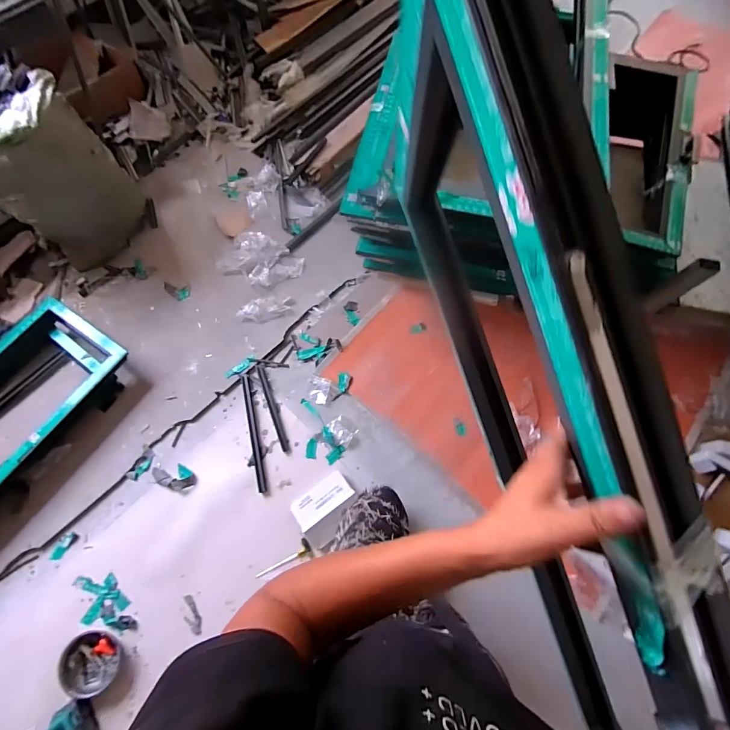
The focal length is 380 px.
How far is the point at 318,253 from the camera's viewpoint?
1.840 meters

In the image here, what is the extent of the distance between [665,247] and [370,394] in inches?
44.63

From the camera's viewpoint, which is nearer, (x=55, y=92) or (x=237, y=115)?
(x=55, y=92)

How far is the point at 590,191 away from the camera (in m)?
0.239

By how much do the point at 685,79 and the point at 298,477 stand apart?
2.164 m

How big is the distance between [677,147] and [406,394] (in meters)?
1.348

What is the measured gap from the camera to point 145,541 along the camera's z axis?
1.406 meters

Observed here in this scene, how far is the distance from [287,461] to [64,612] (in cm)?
98.2

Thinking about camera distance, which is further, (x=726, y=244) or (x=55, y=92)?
(x=726, y=244)

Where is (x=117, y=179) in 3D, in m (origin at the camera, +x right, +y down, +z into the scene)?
(-1.127, -0.845, 1.720)

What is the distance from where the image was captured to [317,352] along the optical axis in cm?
165.4

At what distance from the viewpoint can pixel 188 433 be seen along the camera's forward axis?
1.536m

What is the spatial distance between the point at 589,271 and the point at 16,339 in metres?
2.103

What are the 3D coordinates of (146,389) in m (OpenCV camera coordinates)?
(-0.943, 0.108, 1.634)

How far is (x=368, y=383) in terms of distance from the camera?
5.307 feet

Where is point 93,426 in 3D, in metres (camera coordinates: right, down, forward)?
(-1.105, 0.248, 1.536)

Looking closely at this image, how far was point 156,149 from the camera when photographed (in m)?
2.138

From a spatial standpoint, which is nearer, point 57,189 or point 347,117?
point 57,189

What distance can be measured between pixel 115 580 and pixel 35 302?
4.206ft

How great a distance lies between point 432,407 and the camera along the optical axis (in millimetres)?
1527

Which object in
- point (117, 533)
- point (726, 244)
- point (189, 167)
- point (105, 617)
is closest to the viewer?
point (105, 617)

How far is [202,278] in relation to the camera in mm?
1837

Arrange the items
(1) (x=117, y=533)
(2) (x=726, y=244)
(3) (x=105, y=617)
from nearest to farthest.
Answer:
(3) (x=105, y=617), (1) (x=117, y=533), (2) (x=726, y=244)
